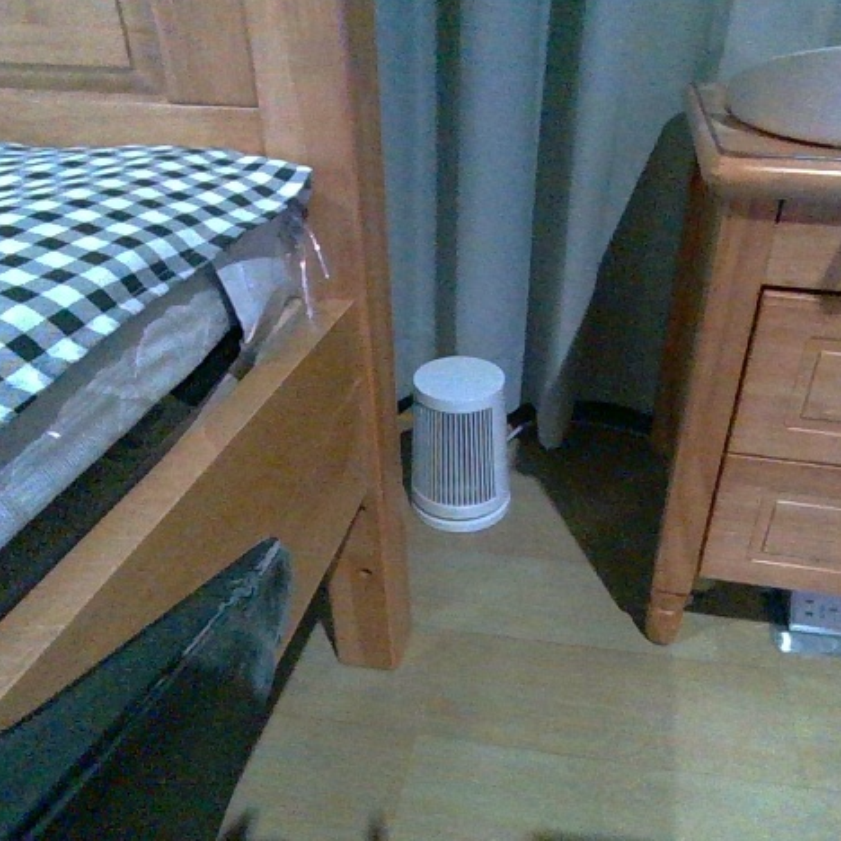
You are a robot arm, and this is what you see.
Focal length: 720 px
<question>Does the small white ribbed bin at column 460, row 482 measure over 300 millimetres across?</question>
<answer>no</answer>
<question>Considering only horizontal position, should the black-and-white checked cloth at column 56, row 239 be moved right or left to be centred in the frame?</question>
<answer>right</answer>
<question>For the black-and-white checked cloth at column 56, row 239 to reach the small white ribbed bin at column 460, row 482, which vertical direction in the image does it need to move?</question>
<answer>down</answer>
